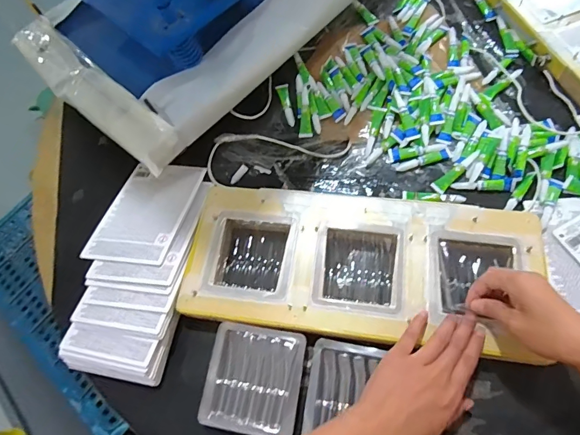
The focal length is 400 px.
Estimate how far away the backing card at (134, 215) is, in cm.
56.5
